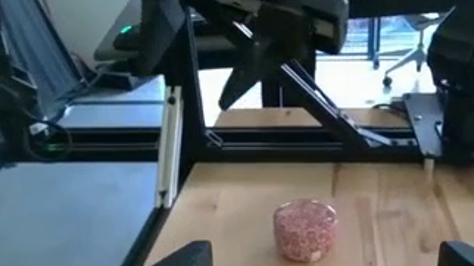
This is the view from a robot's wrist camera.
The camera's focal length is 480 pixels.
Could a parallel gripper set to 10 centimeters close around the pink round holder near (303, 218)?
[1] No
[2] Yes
[2]
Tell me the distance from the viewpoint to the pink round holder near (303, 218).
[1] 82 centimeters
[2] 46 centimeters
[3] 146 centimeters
[2]
